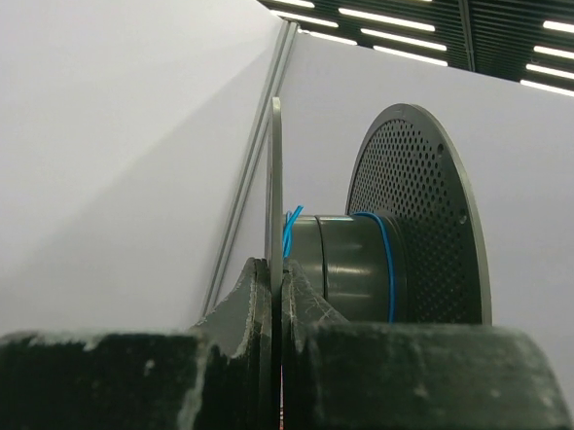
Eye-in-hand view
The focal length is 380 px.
The surface at <424, 18> appears at a camera distance of 373.1 centimeters.
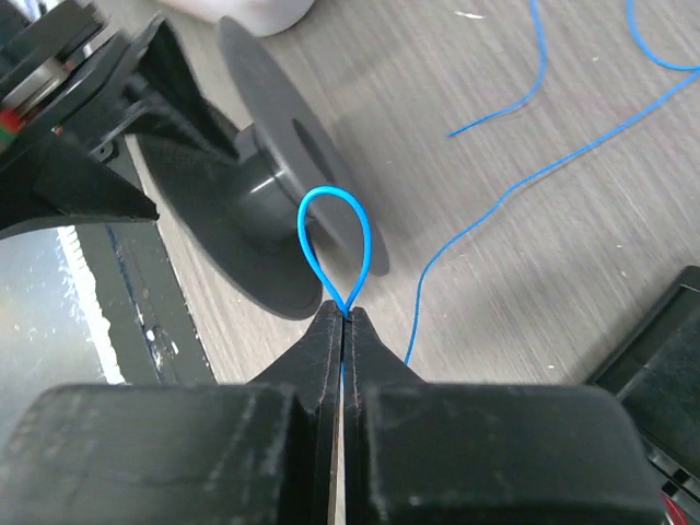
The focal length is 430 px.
The surface at <335, 258> appears at a camera distance of 39.4 centimeters.
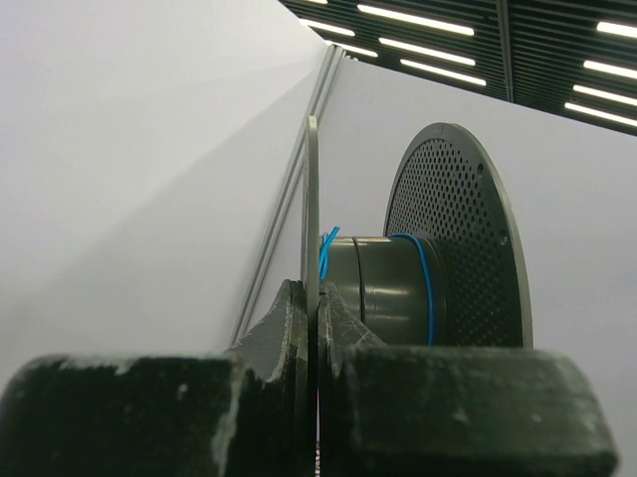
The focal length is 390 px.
The surface at <214, 395> appears at a camera distance of 3.3 centimeters.
